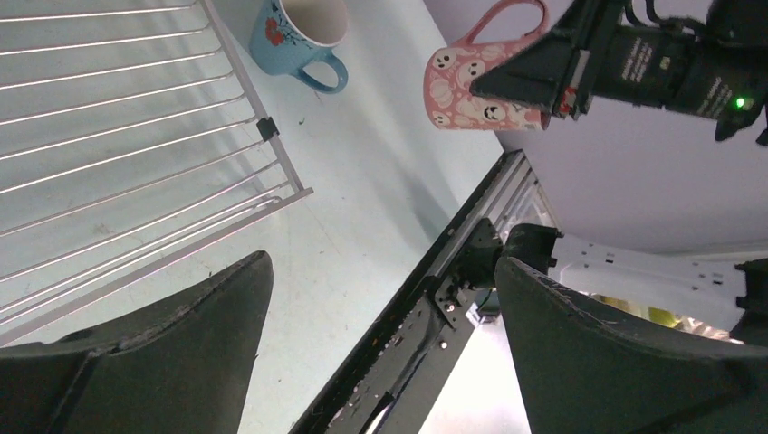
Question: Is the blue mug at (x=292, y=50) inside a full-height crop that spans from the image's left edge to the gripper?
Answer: Yes

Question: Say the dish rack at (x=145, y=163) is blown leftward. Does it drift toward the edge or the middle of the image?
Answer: The edge

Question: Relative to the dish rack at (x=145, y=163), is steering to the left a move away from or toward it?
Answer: Toward

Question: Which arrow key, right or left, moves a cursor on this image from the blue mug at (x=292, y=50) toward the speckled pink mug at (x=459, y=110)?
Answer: Right

